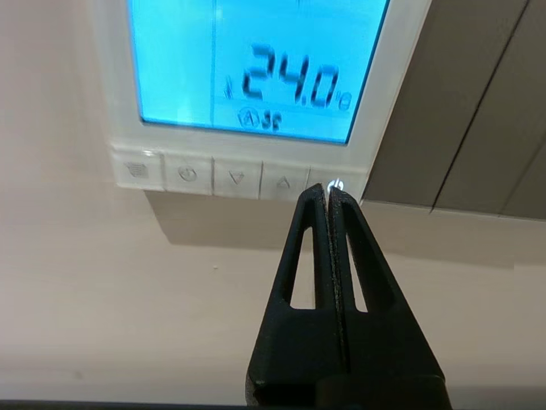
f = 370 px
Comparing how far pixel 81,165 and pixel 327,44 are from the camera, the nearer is pixel 327,44.
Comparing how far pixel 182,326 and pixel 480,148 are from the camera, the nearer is pixel 480,148.
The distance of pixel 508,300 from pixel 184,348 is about 19.3cm.
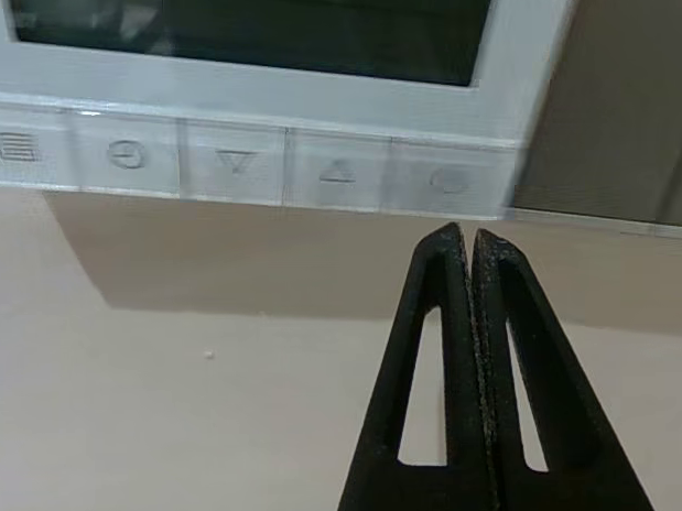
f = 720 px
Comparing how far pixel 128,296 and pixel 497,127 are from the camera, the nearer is pixel 497,127.
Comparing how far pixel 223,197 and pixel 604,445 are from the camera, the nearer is pixel 604,445.
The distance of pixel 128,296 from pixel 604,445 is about 10.9cm.
